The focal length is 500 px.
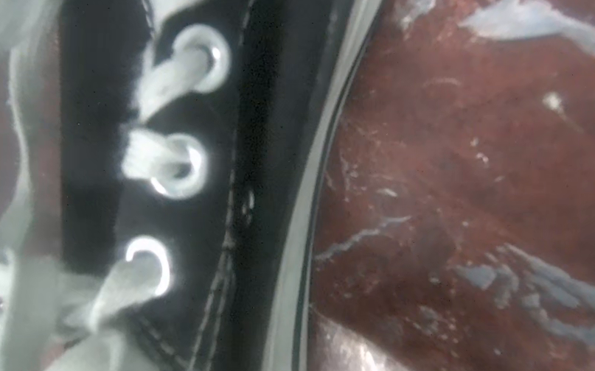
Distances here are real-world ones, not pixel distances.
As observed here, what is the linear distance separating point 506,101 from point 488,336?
4.8 centimetres

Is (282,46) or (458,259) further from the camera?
(458,259)

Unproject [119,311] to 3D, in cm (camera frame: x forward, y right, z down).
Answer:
(8.3, -3.1, 2.0)

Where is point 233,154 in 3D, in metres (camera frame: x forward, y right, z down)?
(0.084, -0.011, -0.005)

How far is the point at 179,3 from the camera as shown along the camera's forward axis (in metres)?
0.078

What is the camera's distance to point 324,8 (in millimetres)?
90

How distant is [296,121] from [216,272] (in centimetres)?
3.0

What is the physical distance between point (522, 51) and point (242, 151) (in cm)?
6.2

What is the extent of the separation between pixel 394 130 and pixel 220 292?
0.180 ft

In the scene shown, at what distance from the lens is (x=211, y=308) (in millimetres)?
87

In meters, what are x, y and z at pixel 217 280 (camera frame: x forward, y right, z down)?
(0.087, -0.014, 0.015)

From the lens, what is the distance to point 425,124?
0.114 m

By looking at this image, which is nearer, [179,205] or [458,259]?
[179,205]

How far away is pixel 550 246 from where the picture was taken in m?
0.107

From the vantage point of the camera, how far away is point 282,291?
0.353ft

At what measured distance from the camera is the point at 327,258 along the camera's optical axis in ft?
0.418

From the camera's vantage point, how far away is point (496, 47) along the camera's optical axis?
107 mm

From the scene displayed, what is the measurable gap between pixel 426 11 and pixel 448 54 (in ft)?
0.034

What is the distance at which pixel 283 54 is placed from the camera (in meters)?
0.090

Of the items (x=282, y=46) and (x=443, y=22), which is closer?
(x=282, y=46)

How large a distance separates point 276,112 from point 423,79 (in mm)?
39
